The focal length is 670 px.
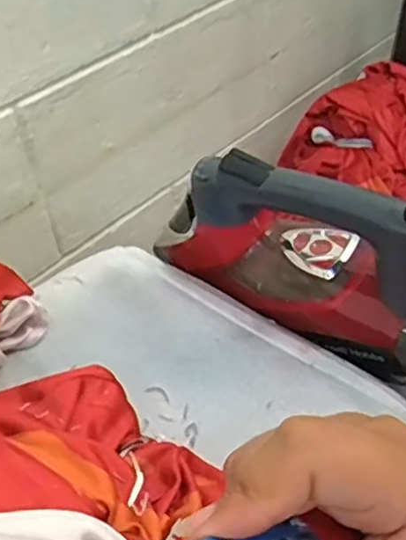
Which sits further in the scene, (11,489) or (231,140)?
(231,140)

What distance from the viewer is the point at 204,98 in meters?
0.903

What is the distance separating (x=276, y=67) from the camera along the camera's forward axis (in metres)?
0.990

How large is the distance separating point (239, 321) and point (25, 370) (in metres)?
0.161

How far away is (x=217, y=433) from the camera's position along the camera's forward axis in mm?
444

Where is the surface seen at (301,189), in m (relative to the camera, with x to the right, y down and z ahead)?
(0.073, -0.059, 0.494)

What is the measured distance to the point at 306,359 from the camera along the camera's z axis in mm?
486

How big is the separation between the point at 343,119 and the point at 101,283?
529 mm

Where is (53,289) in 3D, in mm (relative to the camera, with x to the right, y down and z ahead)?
(-121, 17, 566)

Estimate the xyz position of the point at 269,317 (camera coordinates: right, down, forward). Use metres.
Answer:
(0.054, 0.038, 0.539)

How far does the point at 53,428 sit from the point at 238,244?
0.238 m

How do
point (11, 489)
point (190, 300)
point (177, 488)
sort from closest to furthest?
point (11, 489)
point (177, 488)
point (190, 300)

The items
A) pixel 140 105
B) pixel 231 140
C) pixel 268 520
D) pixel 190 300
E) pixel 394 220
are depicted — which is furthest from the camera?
pixel 231 140

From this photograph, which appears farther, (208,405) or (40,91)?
(40,91)

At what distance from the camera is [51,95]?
721mm

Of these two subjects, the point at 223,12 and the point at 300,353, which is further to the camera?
the point at 223,12

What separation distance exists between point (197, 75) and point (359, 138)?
24.4 cm

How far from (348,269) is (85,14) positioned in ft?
1.285

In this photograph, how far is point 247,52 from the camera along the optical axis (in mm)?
932

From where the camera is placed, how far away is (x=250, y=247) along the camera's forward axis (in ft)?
1.869

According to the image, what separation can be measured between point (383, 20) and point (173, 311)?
0.909 metres

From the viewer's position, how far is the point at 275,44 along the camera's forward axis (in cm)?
97.3

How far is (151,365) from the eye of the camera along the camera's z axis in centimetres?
49.1
